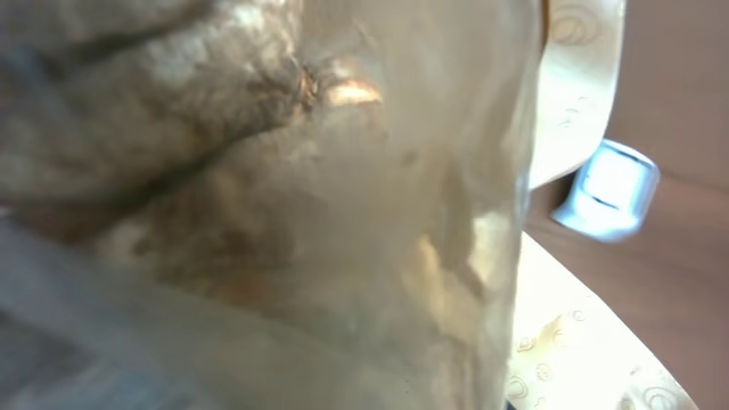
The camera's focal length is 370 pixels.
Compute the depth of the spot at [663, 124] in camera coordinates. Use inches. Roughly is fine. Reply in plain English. Around 22 inches.
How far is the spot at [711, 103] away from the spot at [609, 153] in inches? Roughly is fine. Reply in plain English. About 6 inches apart.
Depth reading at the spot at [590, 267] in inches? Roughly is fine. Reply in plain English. I'd say 23 inches.
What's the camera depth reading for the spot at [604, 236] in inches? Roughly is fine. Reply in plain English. Its depth is about 23 inches.
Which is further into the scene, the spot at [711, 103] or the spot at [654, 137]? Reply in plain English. Probably the spot at [654, 137].
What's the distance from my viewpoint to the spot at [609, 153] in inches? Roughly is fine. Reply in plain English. Close to 22 inches.
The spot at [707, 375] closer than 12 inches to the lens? No
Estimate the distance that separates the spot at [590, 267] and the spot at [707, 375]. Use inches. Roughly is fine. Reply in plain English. Looks like 9 inches.
